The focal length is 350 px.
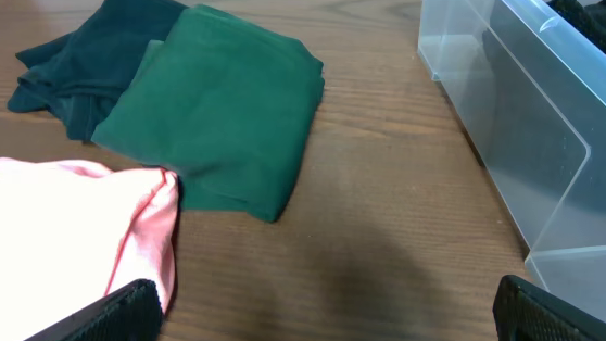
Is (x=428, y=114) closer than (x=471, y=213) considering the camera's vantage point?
No

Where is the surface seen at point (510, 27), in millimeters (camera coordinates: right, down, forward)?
(111, -76, 182)

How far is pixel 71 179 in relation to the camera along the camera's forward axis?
232mm

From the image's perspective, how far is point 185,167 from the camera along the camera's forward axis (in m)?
0.237

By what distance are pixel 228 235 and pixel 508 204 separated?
0.201m

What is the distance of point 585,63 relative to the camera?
0.139 m

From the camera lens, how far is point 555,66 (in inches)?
6.00

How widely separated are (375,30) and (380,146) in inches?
7.94

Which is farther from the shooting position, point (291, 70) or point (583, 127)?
point (291, 70)

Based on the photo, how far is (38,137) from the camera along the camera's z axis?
1.073ft

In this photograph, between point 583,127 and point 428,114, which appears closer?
point 583,127

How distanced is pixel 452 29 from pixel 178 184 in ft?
0.785

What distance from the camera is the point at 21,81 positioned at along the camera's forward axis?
0.346m

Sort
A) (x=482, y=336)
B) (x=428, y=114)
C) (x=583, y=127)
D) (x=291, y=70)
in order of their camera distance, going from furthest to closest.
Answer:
1. (x=428, y=114)
2. (x=291, y=70)
3. (x=482, y=336)
4. (x=583, y=127)

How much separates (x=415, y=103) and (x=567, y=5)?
0.157 metres

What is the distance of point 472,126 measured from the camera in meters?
0.285

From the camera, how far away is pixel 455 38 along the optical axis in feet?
0.880

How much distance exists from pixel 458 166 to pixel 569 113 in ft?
0.449

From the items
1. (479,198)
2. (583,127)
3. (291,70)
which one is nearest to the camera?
(583,127)

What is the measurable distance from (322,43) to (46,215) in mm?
321

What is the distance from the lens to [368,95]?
1.143ft

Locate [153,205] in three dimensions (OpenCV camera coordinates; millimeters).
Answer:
(-96, 23, 232)

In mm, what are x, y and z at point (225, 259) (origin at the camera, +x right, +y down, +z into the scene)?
(-52, 60, 239)
